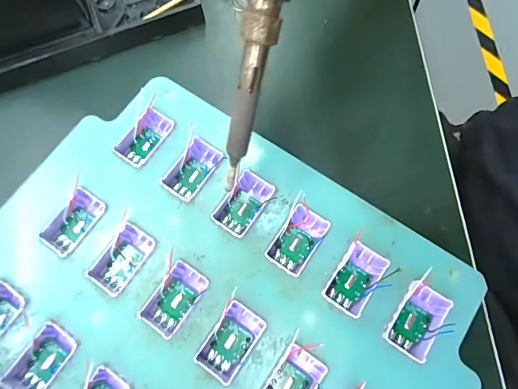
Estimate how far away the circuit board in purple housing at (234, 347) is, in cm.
16.1
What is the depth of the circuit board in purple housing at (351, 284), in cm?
16.9
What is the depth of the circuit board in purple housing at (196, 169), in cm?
18.6
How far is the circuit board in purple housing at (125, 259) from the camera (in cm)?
17.3
